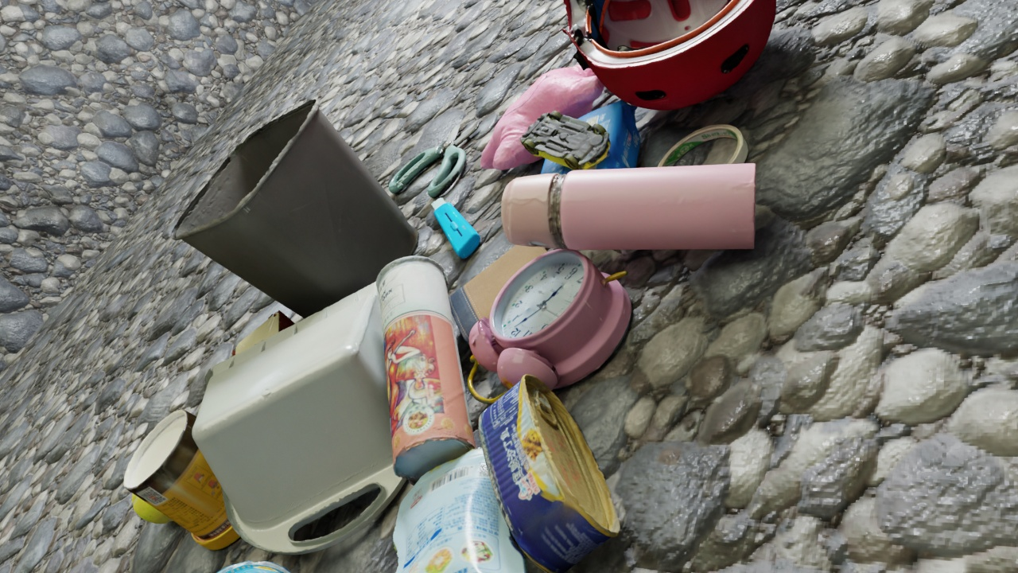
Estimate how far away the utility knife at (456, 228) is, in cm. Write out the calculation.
Edge pixels: (436, 199), (473, 252)
Actual size across the line of sight ≈ 8.1 cm
Apparent size = √((473 - 436)² + (252 - 199)²) = 65 px
Focal length ≈ 730 px
Depth = focal length × actual size / apparent size = 730 × 8.1 / 65 = 91.0 cm
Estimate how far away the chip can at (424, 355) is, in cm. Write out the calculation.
Edge pixels: (414, 256), (434, 467)
Actual size across the line of sight ≈ 19.1 cm
Apparent size = √((434 - 414)² + (467 - 256)²) = 212 px
Depth = focal length × actual size / apparent size = 730 × 19.1 / 212 = 65.8 cm
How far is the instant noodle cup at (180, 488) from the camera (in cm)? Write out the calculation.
Edge pixels: (170, 413), (220, 549)
Actual size across the line of sight ≈ 15.4 cm
Apparent size = √((220 - 170)² + (549 - 413)²) = 145 px
Depth = focal length × actual size / apparent size = 730 × 15.4 / 145 = 77.5 cm
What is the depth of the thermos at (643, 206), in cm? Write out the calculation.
Edge pixels: (500, 214), (755, 203)
Actual size across the line of sight ≈ 20.7 cm
Apparent size = √((755 - 500)² + (214 - 203)²) = 255 px
Depth = focal length × actual size / apparent size = 730 × 20.7 / 255 = 59.3 cm
